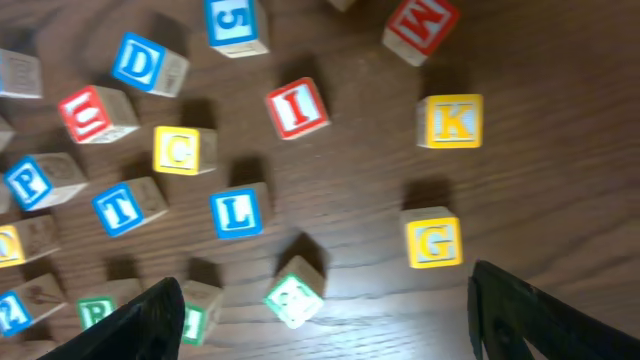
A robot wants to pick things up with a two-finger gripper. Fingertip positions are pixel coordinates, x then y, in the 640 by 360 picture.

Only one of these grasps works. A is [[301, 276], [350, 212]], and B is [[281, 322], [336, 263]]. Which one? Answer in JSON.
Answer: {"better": "B", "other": "finger_hits_object"}

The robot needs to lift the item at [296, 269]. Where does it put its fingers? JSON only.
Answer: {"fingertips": [[271, 259], [325, 311]]}

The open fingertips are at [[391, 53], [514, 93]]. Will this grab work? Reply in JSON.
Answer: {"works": false, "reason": "slips"}

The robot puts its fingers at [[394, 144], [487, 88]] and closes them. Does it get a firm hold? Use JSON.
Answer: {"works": true}

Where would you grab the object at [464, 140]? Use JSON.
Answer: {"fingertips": [[400, 124], [485, 122]]}

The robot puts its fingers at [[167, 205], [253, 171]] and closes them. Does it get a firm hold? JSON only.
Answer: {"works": false, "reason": "slips"}

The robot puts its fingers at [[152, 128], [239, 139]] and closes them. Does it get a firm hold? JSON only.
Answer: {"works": true}

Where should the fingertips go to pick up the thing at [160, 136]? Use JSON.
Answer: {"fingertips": [[192, 196], [193, 100]]}

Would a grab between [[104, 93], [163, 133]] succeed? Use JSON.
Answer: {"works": false, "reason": "misses"}

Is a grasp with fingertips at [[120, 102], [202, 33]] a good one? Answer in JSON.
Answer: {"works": false, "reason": "blocked"}

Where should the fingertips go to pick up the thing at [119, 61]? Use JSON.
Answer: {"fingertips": [[115, 38], [205, 100]]}

